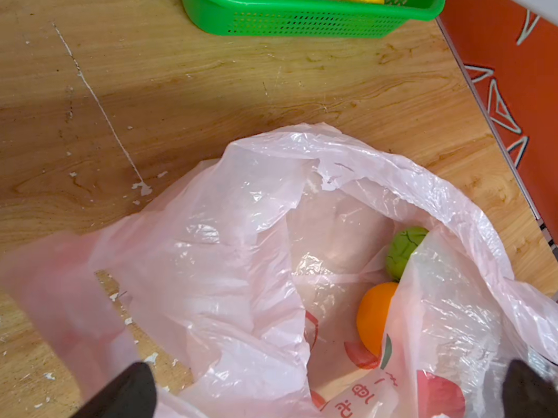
The crinkled pink plastic bag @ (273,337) is located 15 cm from the end effector's fingertips.
